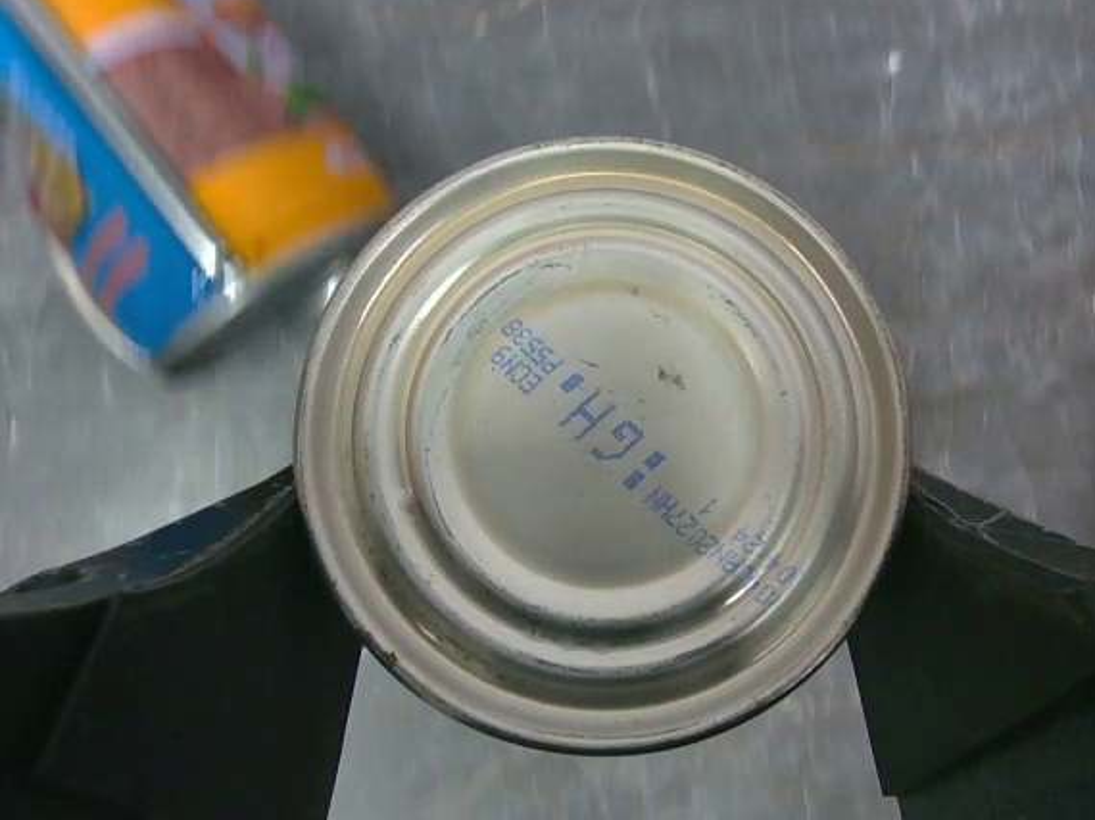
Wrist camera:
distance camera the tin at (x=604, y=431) 10.0 cm
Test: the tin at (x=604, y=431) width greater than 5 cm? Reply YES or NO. YES
